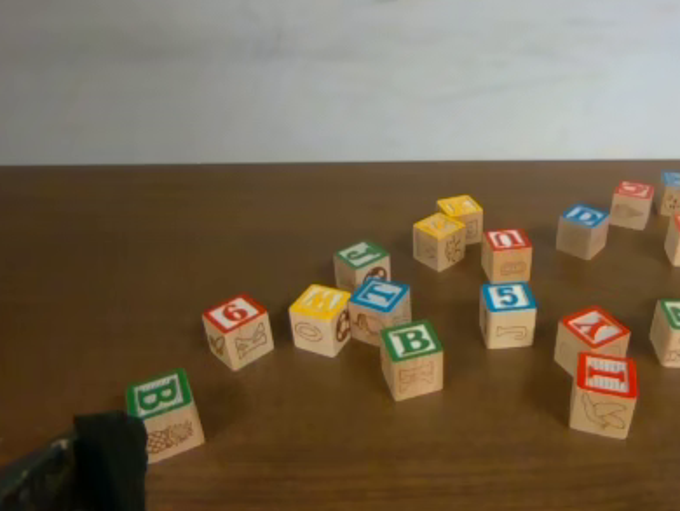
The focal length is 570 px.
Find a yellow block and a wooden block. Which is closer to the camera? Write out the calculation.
Yellow block: pixel (321, 302), depth ≈ 35.9 cm
Wooden block: pixel (157, 398), depth ≈ 29.0 cm
Depths: 29.0 < 35.9
Closer to the camera: wooden block
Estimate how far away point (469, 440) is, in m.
0.303
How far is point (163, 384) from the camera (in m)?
0.298
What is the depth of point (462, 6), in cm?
54.7
